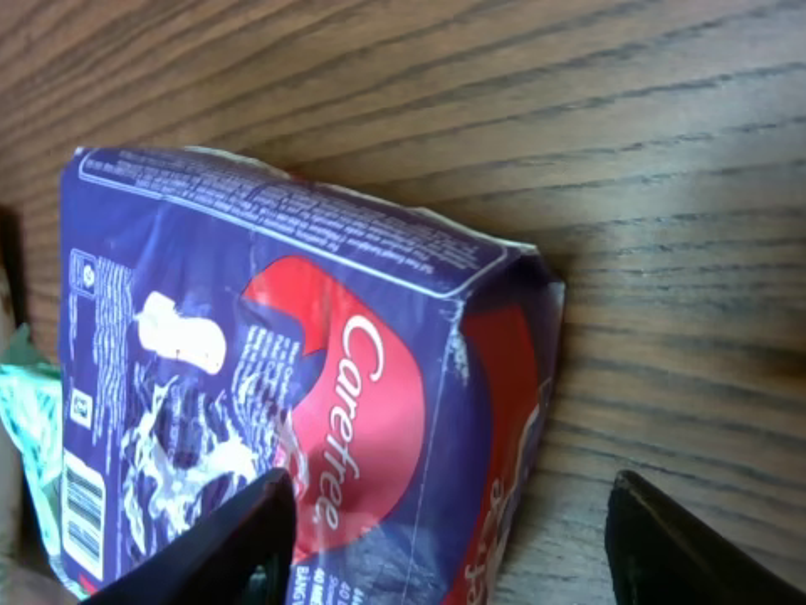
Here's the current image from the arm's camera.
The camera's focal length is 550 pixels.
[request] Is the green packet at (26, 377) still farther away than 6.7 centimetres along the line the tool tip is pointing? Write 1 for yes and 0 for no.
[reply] 1
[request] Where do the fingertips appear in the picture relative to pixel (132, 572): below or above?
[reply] above
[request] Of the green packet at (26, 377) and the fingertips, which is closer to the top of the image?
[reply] the green packet at (26, 377)
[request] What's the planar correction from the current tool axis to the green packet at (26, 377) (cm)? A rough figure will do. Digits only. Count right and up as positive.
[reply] -15, -4
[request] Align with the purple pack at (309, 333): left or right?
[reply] left
